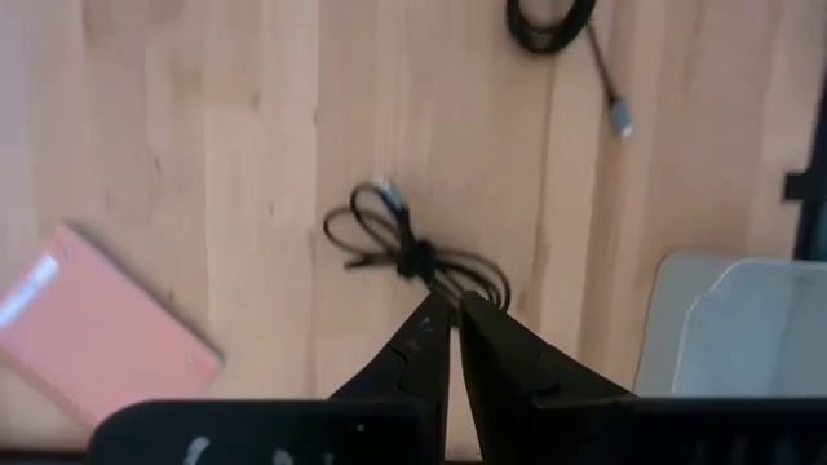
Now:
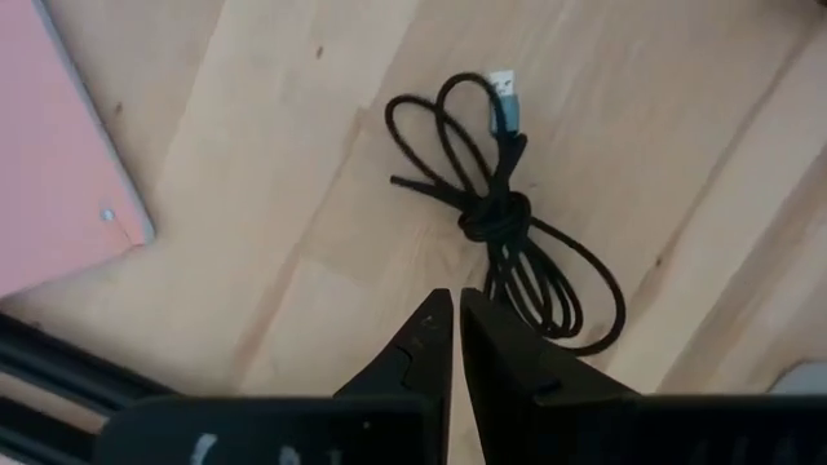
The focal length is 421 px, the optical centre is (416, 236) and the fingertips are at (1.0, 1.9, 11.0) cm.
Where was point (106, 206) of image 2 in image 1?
[186, 354]
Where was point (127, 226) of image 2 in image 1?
[204, 362]
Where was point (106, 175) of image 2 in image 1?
[179, 336]
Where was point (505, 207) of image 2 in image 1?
[417, 250]
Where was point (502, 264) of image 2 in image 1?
[432, 282]
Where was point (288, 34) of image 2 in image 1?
[249, 206]
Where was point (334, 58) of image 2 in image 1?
[281, 210]
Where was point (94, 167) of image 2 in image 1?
[171, 334]
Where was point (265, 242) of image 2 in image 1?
[289, 337]
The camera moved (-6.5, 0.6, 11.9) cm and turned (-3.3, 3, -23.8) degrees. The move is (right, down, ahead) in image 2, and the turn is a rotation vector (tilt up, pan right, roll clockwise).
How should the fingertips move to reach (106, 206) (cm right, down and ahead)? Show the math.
Match in image 1: (186, 354)
Lens distortion: small, but the point shifts too little to triangulate reliably
Depth by eye ≈ 23.0 cm
Right of the camera ≈ -17.2 cm
Down from the camera ≈ -1.7 cm
Offset = (right, down, depth) − fingertips = (-17.2, -1.7, 23.0) − (1.0, 1.9, 11.0) = (-18.2, -3.6, 12.0) cm
Is that point where the fingertips would close? no
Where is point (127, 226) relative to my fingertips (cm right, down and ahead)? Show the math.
Match in image 1: (204, 362)
Lens distortion: small, but the point shifts too little to triangulate reliably
Depth by eye ≈ 23.4 cm
Right of the camera ≈ -16.3 cm
Down from the camera ≈ -0.6 cm
Offset = (right, down, depth) − fingertips = (-16.3, -0.6, 23.4) − (1.0, 1.9, 11.0) = (-17.3, -2.5, 12.4) cm
Is that point where the fingertips would close? no
